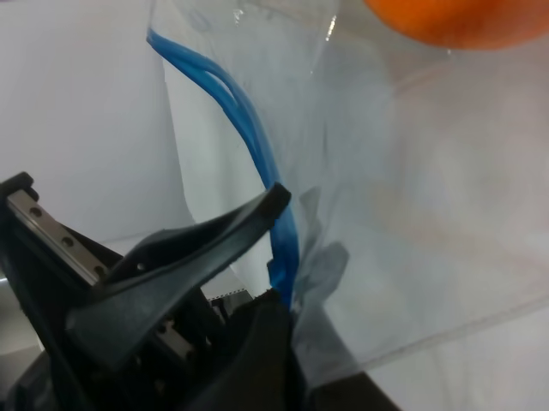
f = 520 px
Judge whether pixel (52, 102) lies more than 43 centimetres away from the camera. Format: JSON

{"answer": true}

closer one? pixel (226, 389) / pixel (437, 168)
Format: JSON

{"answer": "pixel (226, 389)"}

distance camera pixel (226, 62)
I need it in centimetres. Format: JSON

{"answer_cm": 44}

